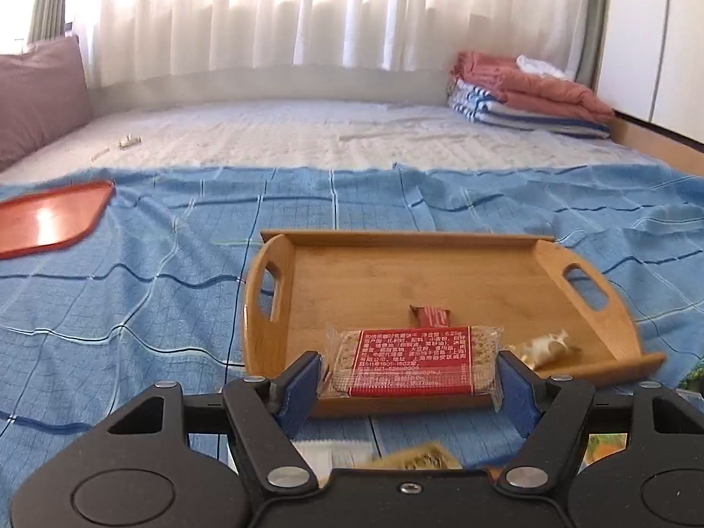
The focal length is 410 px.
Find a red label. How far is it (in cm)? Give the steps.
Position in the image: (413, 362)
Endpoints: (353, 363), (471, 360)
Apparent span = sqrt((471 - 353)^2 + (363 - 360)^2) = 118 px
Physical span: about 4.5 cm
Distance from the camera = focal length * physical span / apparent span = 410 * 4.5 / 118 = 15.6 cm
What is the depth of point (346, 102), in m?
1.485
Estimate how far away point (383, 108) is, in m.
1.419
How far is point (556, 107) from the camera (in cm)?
131.0
